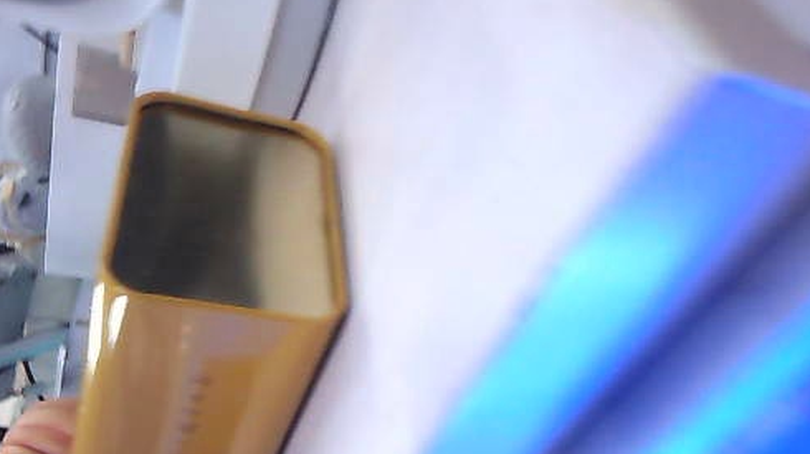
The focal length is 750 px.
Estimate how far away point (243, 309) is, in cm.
17.9
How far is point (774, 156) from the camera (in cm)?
9.1
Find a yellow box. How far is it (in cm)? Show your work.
Pixel: (222, 299)
Endpoints: (91, 315), (319, 362)
Size in the image = sqrt((319 - 91)^2 + (362 - 315)^2) = 233 px
True size ≈ 5.7 cm
Distance = focal length * true size / size in the image = 750 * 5.7 / 233 = 18.3 cm
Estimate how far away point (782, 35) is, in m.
0.099
